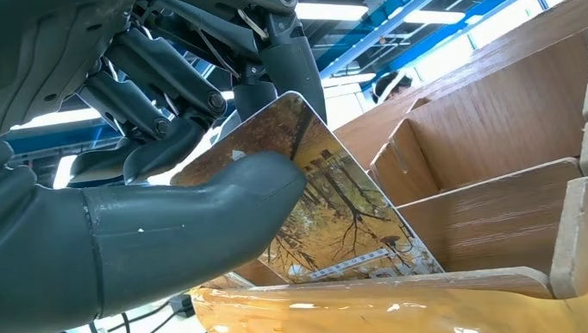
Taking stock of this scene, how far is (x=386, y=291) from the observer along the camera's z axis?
9.0 cm

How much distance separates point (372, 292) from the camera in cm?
9.4

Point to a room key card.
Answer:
(334,212)

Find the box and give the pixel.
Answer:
[506,125]

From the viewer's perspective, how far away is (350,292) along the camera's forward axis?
0.100m

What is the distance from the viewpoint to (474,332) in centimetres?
7.5
